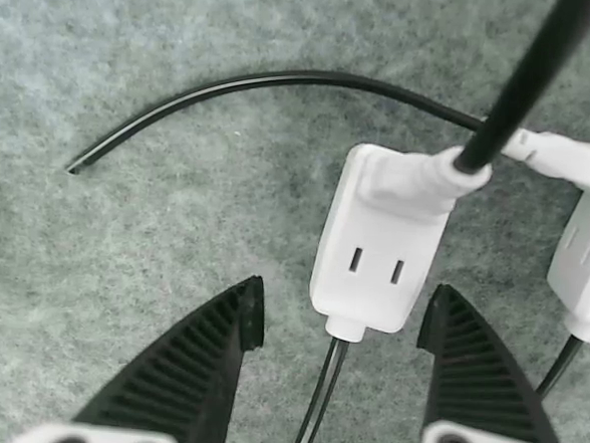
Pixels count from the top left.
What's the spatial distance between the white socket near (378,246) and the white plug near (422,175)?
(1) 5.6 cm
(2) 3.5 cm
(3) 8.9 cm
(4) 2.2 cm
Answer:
2
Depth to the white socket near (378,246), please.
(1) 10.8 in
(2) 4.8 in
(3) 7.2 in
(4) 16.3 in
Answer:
2
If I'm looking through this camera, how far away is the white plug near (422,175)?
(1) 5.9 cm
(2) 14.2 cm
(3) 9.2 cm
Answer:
3
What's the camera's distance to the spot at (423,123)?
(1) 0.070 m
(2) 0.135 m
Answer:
2
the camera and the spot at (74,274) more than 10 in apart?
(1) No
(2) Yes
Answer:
1
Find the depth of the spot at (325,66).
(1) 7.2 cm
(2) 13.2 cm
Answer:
2
